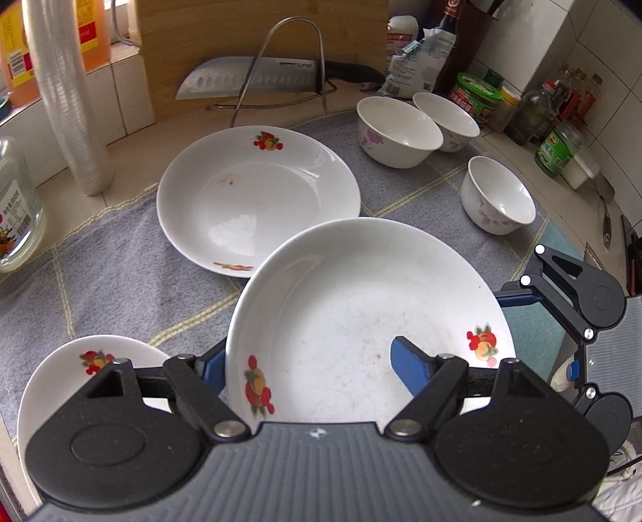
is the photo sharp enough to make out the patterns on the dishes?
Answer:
yes, it's clear enough to see the fruit and flower patterns.
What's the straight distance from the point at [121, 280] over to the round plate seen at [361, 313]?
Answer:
Around 19.7 cm.
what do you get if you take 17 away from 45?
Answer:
45 minus 17 is 28.
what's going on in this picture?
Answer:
a black and grey gripper with blue parts is at a kitchen counter, over white fruit-patterned dishes on a grey cloth, with small bowls, a cleaver and jars behind.
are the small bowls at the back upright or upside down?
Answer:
upright
